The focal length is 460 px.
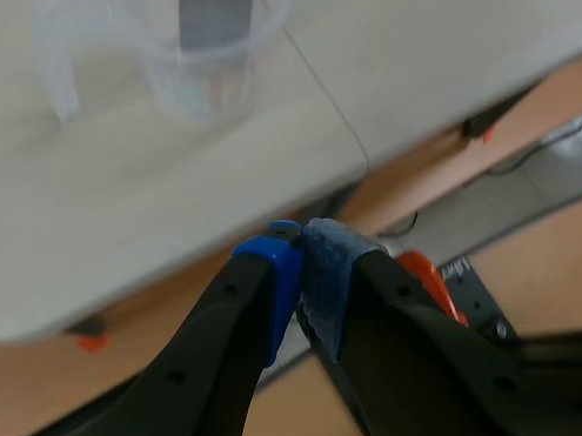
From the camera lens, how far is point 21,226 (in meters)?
0.250

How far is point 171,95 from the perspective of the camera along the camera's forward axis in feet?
0.942

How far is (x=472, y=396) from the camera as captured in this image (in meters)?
0.066

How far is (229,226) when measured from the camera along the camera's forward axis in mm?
271

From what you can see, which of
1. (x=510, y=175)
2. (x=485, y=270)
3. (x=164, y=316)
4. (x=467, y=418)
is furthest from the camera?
(x=510, y=175)

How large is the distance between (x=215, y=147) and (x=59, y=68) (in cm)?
11.1

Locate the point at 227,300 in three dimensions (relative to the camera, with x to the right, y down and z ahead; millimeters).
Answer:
(-13, 16, 91)

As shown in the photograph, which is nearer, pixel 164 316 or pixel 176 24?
pixel 176 24

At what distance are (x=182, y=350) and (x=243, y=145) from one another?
0.221 metres

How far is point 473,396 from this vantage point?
6.6 cm

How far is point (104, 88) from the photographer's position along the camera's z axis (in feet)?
0.924

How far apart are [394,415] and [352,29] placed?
28.4 centimetres

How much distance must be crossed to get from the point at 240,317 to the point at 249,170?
7.94 inches

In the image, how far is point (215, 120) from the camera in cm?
28.6

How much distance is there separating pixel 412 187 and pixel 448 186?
45mm

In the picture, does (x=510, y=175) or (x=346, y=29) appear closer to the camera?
(x=346, y=29)

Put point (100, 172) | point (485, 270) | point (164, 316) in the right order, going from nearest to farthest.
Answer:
point (100, 172), point (164, 316), point (485, 270)

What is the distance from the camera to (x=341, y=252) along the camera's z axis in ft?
0.374

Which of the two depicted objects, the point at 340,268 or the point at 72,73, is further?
the point at 72,73

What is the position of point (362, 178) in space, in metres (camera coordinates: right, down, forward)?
(0.048, -0.027, 0.319)

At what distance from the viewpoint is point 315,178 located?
286 millimetres

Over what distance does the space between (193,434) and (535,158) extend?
1369 millimetres

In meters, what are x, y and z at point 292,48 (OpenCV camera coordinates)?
(0.000, -0.112, 0.308)
